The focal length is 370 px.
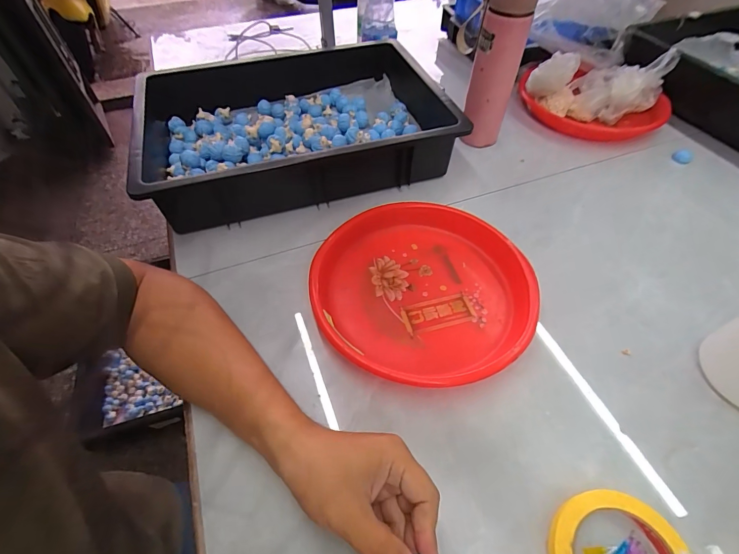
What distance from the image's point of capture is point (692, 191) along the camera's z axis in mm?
555

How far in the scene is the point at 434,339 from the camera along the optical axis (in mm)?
410

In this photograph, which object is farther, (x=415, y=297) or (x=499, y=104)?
(x=499, y=104)

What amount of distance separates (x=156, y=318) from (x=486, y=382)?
0.332 meters

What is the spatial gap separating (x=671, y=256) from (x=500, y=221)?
217mm

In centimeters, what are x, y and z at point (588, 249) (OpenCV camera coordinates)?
(29.2, -3.7, 48.6)

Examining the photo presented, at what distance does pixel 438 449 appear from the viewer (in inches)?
13.69

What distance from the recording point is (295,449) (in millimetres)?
276

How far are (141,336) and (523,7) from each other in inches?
23.50

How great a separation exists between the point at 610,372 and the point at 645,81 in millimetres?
548

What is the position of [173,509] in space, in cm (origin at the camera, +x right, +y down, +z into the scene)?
(-22.9, 27.1, 42.7)

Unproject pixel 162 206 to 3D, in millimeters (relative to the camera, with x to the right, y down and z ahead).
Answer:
(-256, -88, 452)

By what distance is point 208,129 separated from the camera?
1.959 feet

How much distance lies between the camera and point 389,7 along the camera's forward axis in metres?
0.746

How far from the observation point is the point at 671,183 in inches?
22.33

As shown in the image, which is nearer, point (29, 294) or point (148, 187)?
point (29, 294)

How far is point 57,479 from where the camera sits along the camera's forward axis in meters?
0.258

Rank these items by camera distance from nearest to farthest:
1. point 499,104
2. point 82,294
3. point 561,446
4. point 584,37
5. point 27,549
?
point 27,549
point 82,294
point 561,446
point 499,104
point 584,37

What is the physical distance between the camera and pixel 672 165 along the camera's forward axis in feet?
1.959

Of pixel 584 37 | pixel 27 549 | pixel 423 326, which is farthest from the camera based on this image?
pixel 584 37

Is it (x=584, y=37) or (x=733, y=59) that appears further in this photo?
(x=733, y=59)

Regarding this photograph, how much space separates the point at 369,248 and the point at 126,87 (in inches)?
89.81

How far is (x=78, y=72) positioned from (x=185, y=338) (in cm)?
200.6
